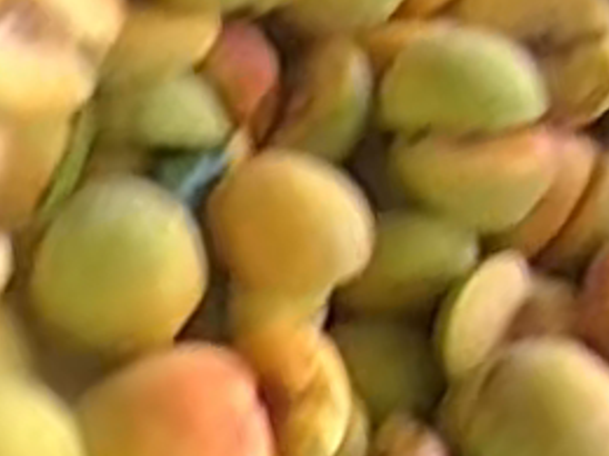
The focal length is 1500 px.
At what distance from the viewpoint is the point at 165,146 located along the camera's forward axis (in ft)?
1.77

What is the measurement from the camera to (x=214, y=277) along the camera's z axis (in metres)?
0.51

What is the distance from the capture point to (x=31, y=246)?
0.49 meters

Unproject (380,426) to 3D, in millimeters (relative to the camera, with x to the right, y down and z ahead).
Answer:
(27, 70, 533)

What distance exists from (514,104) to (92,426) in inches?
7.74

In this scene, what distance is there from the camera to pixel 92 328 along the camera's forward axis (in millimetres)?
491

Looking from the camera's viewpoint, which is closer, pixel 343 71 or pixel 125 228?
pixel 125 228

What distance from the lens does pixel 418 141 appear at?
55.8cm

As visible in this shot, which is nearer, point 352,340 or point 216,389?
point 216,389

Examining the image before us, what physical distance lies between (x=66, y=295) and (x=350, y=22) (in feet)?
0.53

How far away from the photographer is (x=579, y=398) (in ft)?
1.67

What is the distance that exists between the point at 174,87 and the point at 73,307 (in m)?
0.10

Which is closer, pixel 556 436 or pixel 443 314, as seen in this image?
pixel 556 436

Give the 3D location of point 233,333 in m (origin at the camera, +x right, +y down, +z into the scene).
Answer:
(-0.024, 0.036, 0.512)

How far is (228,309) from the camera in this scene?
1.696ft

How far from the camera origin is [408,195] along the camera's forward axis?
57.1cm

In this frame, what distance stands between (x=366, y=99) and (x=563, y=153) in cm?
7.9

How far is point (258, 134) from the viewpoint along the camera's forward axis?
1.881 ft

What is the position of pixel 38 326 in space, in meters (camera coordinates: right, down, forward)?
(-0.089, 0.033, 0.496)

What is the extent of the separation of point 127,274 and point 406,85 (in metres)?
0.14

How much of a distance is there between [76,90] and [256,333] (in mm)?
103
